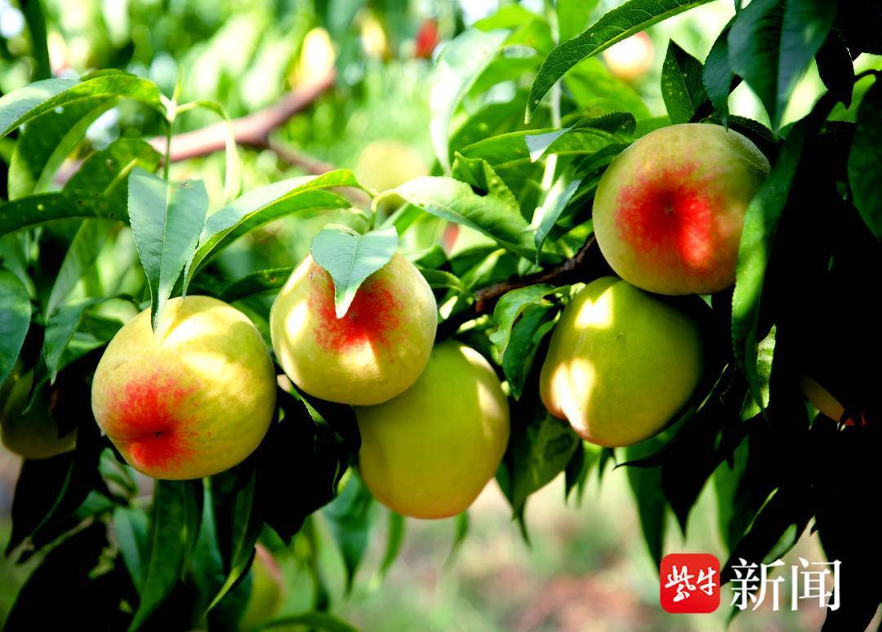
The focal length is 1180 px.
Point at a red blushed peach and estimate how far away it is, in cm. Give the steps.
Position in the image: (185, 389)
Edge pixels: (114, 444), (257, 331)
Size in the image = √((257 − 114)² + (444 − 331)²) = 182 px
Actual size ≈ 7.2 cm
Distance from the camera = focal length × actual size ÷ size in the image = 1180 × 7.2 ÷ 182 = 46.7 cm
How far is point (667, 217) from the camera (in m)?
0.447
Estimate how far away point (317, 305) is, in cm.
45.7
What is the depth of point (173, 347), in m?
0.462
